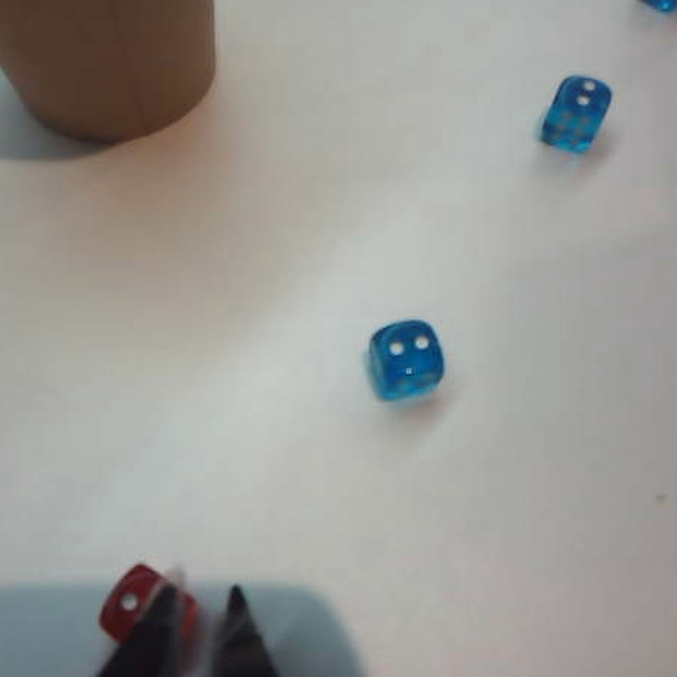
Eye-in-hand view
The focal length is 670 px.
Roughly how far is the paper cup at [98, 52] from the blue die at [406, 358] in the actual scene, in millimeters? Roughly is fine. Return JSON.

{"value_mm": 88}

Quick one: is the blue die under 30 millimeters wide? Return JSON.

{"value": true}

Work out how far the blue die is from the camera's viewpoint. (in millimeters) Roughly is fine. Return JSON.

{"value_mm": 123}

